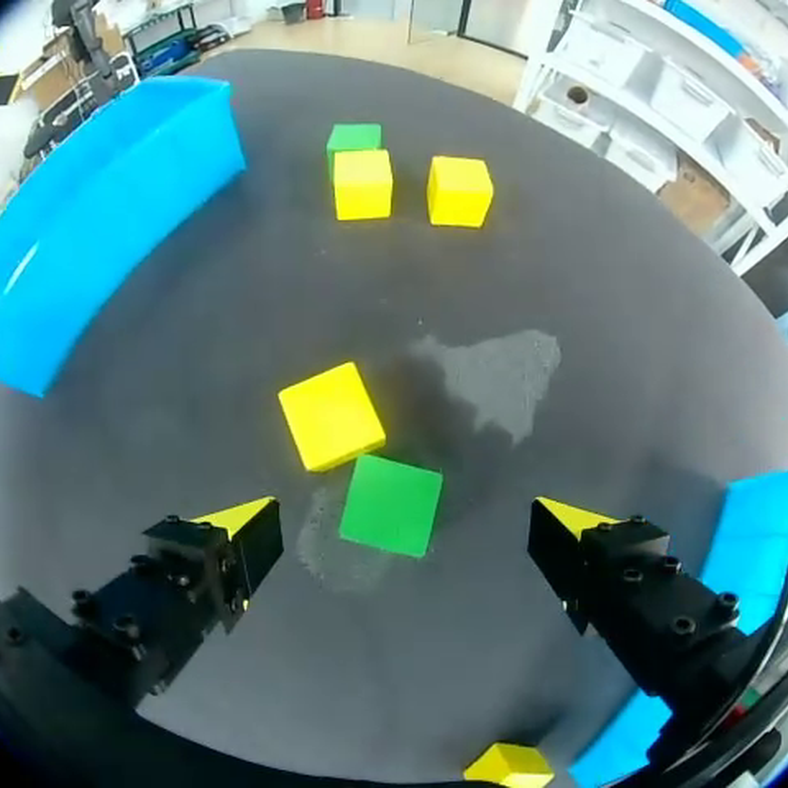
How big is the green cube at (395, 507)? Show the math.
Physical span ≈ 2.8 cm
Endpoints: (348, 495), (434, 517)
Span in the image = √((434 - 348)² + (517 - 495)²) = 89 px
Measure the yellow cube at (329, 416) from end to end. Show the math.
Physical span ≈ 3.0 cm
Endpoints: (314, 378), (348, 459)
Span in the image = √((348 - 314)² + (459 - 378)²) = 88 px
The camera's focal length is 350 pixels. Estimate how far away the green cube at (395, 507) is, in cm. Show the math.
Depth = focal length · physical span / span in the image = 350 · 2.8 / 89 = 11.0 cm
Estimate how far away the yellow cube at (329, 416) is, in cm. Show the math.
Depth = focal length · physical span / span in the image = 350 · 3.0 / 88 = 11.9 cm
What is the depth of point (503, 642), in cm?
11.8
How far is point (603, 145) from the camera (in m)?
0.990
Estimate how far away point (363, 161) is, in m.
0.155
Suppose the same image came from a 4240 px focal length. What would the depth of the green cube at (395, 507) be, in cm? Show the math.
Depth = focal length · physical span / span in the image = 4240 · 2.8 / 89 = 133.4 cm
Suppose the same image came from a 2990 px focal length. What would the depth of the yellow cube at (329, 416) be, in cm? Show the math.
Depth = focal length · physical span / span in the image = 2990 · 3.0 / 88 = 101.9 cm
